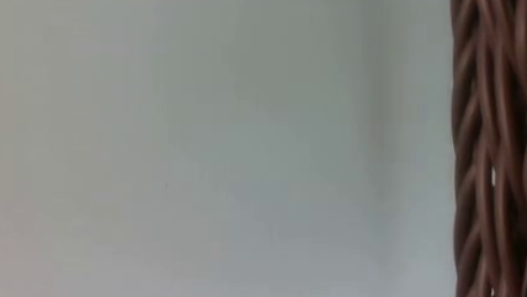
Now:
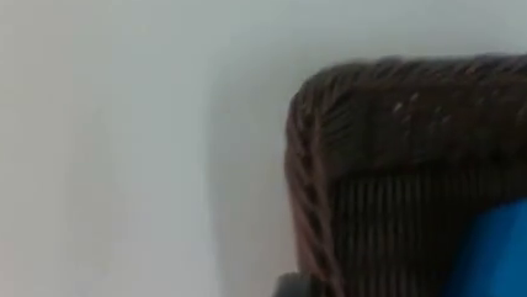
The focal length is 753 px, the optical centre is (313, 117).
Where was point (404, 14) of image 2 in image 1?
out of view
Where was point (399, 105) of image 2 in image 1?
out of view
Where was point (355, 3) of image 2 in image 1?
out of view
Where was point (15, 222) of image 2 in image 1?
out of view
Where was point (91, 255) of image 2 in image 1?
out of view
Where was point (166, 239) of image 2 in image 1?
out of view
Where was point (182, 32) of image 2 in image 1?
out of view
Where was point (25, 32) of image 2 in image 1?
out of view
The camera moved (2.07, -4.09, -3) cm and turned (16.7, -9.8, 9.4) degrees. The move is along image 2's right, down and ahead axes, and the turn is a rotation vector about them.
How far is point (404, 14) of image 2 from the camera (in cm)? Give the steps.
Match in image 1: out of view, so can't triangulate
Depth by eye ≈ 43.9 cm
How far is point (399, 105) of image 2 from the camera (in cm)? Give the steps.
Match in image 1: out of view, so can't triangulate
Depth by eye ≈ 36.0 cm
